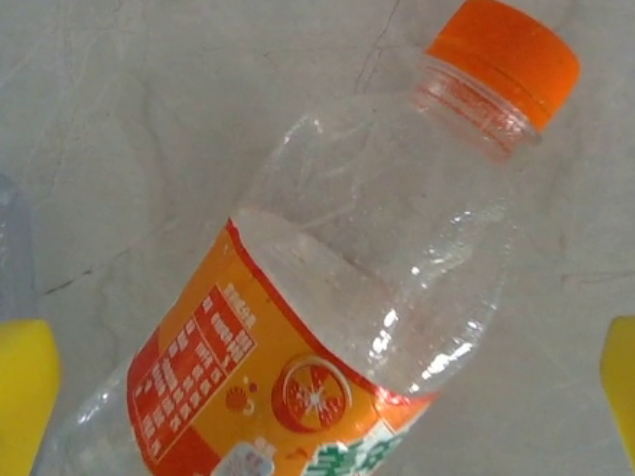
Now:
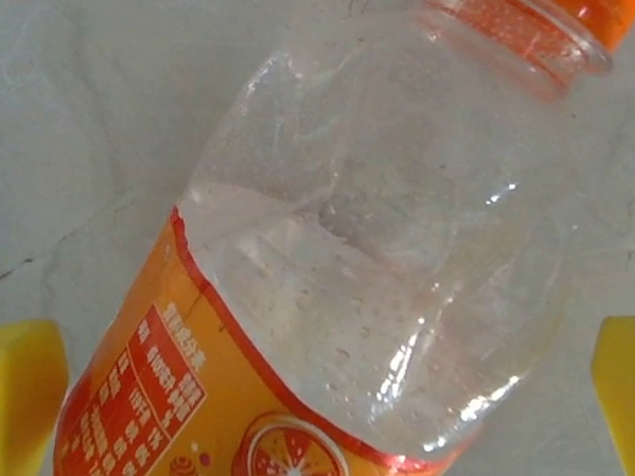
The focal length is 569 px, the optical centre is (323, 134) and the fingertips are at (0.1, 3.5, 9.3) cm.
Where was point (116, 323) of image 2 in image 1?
[178, 303]
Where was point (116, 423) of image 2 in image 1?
[184, 367]
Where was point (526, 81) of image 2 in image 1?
[482, 146]
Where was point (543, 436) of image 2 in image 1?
[498, 426]
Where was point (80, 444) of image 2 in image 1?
[152, 386]
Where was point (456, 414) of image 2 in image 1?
[425, 366]
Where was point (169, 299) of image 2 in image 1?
[228, 280]
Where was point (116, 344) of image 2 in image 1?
[182, 315]
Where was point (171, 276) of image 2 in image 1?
[229, 265]
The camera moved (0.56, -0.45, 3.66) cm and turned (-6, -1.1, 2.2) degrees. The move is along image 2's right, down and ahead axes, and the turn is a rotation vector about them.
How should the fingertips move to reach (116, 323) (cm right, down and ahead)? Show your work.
Same point in image 1: (178, 303)
Lens distortion: small
Without the rotation = (178, 303) rotated by (6, 1.1, -2.2) degrees = (198, 244)
Shift in x = 198 - 116 = 82 px
Pixels from centre = 198 - 323 = -125 px
Depth = (focal length × move right - pixels from centre × move ahead) / shift = (569 × 0.56 - (-125) × 3.66) / 82 = (318.64 - (-457.5)) / 82 = 776.14 / 82 = 9.5 cm
Right of the camera = (x - centre x) × depth / focal length = (116 - 323) × 9.5 / 569 = -3.5 cm
Down from the camera = (y - centre y) × depth / focal length = (323 - 134) × 9.5 / 569 = 3.2 cm
Offset = (right, down, depth) - fingertips = (-3.5, 3.2, 9.5) - (0.1, 3.5, 9.3) = (-3.6, -0.3, 0.2) cm
Would closing now pinch that exact spot? maybe
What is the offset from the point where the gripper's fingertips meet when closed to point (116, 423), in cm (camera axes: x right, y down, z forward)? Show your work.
Same point in image 1: (184, 367)
Lens distortion: small
Without the rotation = (184, 367) rotated by (6, 1.1, -2.2) degrees = (208, 304)
Shift in y = 304 - 423 = -119 px
Pixels from centre = 304 - 134 = 170 px
Depth = (focal length × move down - pixels from centre × move ahead) / shift = (569 × (-0.45) - 170 × 3.66) / (-119) = (-256.05 - 622.2) / (-119) = -878.25 / (-119) = 7.4 cm
Right of the camera = (x - centre x) × depth / focal length = (116 - 323) × 7.4 / 569 = -2.7 cm
Down from the camera = (y - centre y) × depth / focal length = (423 - 134) × 7.4 / 569 = 3.8 cm
Offset = (right, down, depth) - fingertips = (-2.7, 3.8, 7.4) - (0.1, 3.5, 9.3) = (-2.8, 0.3, -1.9) cm
Would closing now pinch that exact spot? maybe
